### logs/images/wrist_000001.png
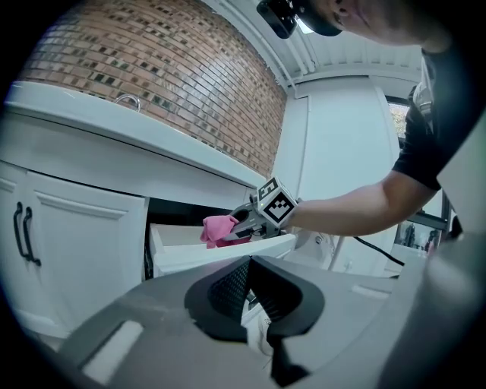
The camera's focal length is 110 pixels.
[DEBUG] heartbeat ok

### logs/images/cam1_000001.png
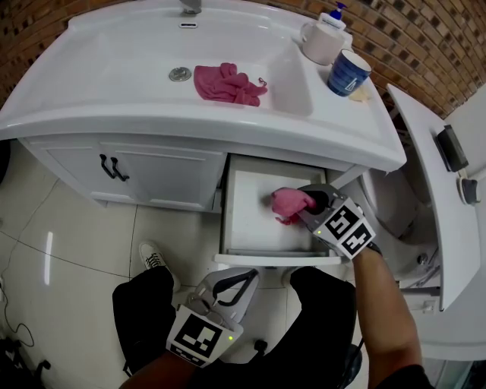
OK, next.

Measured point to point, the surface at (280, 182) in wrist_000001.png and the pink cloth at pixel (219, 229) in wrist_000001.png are 0.163 meters apart.
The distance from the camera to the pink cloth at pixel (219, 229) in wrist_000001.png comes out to 0.233 meters.
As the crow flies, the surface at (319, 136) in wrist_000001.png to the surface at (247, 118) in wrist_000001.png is 0.858 meters.
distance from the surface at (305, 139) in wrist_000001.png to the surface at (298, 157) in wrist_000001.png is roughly 0.248 meters
